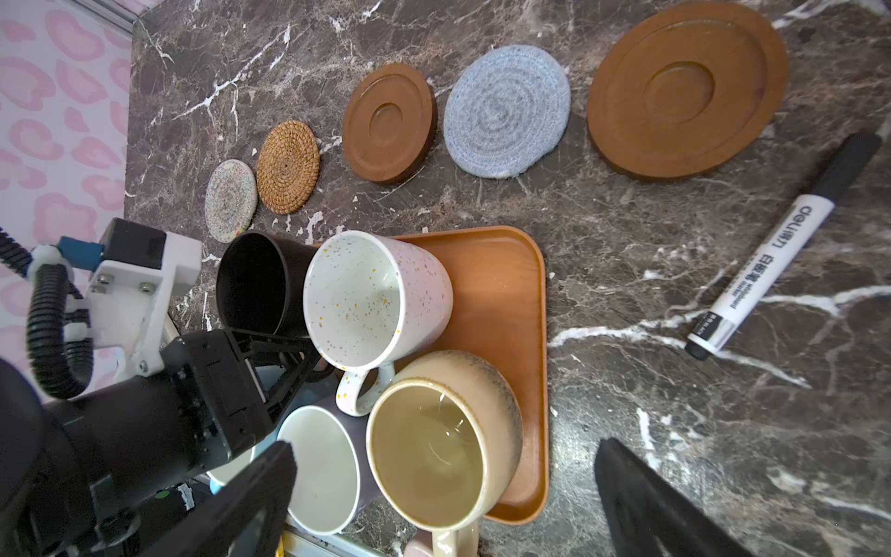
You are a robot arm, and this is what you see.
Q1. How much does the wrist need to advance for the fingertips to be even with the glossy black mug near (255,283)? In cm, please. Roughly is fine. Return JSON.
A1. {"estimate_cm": 19}

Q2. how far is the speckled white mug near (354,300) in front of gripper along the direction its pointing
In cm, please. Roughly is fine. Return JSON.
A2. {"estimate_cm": 18}

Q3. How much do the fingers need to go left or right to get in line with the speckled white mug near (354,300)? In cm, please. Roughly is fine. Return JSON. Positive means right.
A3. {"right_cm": -8}

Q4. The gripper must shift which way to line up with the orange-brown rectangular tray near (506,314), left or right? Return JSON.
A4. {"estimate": "right"}

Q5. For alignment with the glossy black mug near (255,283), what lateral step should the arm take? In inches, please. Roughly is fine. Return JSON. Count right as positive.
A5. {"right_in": -7}

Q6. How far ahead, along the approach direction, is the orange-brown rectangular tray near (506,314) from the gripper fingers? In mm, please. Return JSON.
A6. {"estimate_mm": 160}

